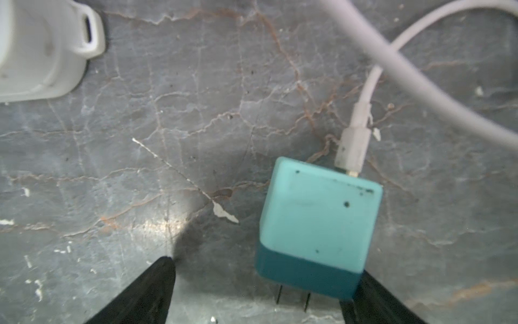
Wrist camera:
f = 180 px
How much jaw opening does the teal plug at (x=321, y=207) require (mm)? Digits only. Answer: 44
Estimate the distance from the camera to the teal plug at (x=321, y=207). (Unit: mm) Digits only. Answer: 71
